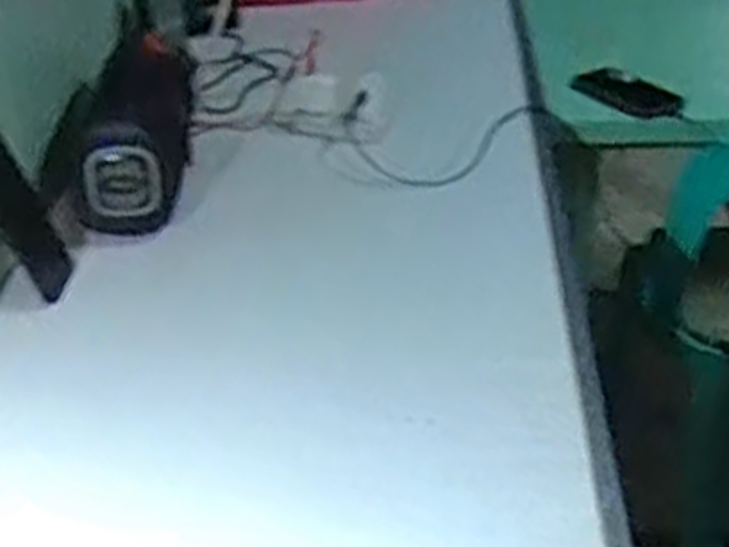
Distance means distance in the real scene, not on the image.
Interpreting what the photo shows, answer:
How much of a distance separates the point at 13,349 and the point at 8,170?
0.180 metres

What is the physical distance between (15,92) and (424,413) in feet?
1.808

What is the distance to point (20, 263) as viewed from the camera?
1162mm

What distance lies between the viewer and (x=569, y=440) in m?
0.932

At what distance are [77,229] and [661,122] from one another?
750 mm

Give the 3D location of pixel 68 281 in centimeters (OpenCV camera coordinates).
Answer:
(-29.8, 0.8, 120.6)

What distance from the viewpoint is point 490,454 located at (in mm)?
949

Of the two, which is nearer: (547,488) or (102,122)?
(547,488)

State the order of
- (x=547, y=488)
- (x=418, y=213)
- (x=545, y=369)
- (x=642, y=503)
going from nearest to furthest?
(x=547, y=488), (x=545, y=369), (x=418, y=213), (x=642, y=503)

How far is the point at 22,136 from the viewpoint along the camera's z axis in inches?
47.48

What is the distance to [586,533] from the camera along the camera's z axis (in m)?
0.843

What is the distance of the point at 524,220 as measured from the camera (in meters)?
1.262

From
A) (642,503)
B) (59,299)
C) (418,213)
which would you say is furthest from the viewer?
(642,503)

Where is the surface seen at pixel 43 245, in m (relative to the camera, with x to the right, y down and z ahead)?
(-0.320, -0.028, 1.195)

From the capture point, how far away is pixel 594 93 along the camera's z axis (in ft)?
5.233

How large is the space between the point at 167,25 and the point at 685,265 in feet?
2.652

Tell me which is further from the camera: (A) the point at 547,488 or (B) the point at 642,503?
(B) the point at 642,503

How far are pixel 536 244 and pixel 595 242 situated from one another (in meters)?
0.477

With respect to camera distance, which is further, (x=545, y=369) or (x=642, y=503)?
(x=642, y=503)

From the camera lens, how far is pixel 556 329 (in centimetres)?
106.0

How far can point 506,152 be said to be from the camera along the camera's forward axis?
136.3 centimetres

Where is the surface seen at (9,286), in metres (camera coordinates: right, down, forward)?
(-0.340, 0.013, 1.153)

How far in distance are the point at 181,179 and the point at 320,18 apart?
2.452ft
